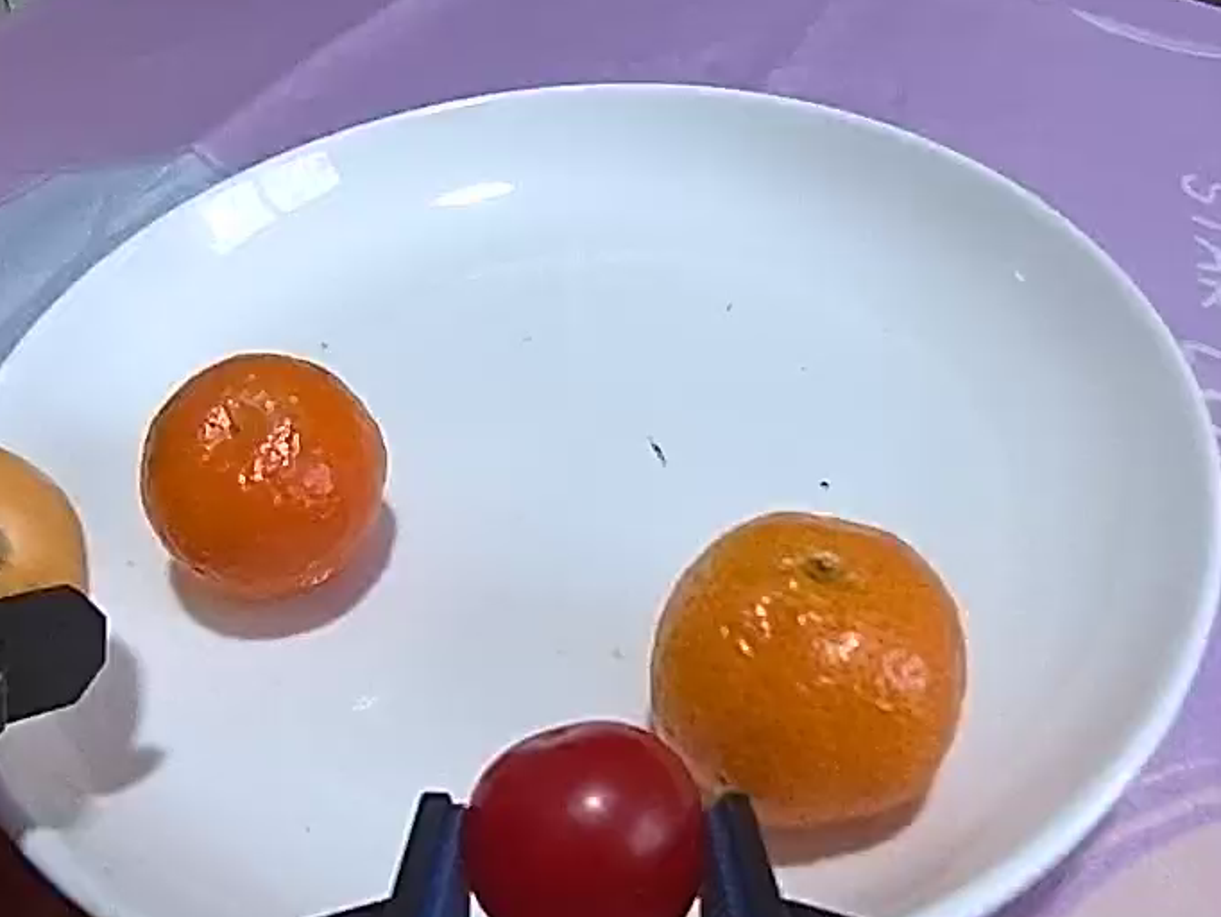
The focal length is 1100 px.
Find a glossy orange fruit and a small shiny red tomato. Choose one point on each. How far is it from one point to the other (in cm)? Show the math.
Glossy orange fruit: pixel (810, 651), depth ≈ 15.2 cm
Small shiny red tomato: pixel (580, 821), depth ≈ 11.3 cm
Offset in the image plane ≈ 3.5 cm
Depth offset = 15.2 − 11.3 = 3.9 cm
Straight-line distance = √(offset in the image plane² + depth offset²) = √(3.5² + 3.9²) = 5.2 cm
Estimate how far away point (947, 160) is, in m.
0.256
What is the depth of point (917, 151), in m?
0.262
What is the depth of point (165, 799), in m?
0.179
